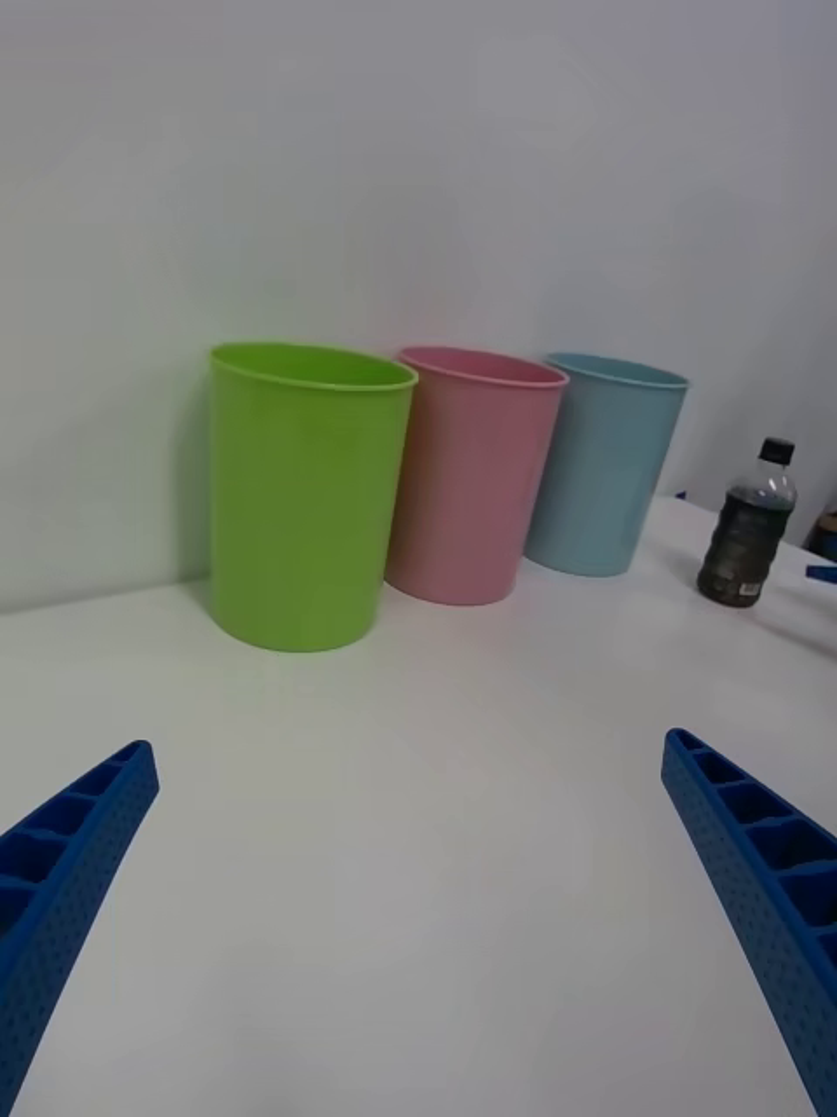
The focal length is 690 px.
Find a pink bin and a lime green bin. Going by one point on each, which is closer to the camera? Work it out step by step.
Pink bin: at (475, 451), depth: about 56.7 cm
Lime green bin: at (304, 466), depth: about 46.9 cm
Compare the depths: 46.9 < 56.7
Closer to the camera: lime green bin
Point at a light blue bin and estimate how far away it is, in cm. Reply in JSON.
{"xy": [609, 447], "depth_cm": 67.1}
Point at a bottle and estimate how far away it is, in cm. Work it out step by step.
Pixel: (750, 526)
Edges: (720, 603), (783, 440)
Span in the image = sqrt((783 - 720)^2 + (603 - 440)^2) = 175 px
True span: about 17.7 cm
Depth = focal length * true span / span in the image = 690 * 17.7 / 175 = 69.8 cm
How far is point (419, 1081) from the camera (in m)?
0.276
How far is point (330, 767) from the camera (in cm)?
42.9
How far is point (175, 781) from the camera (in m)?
0.401
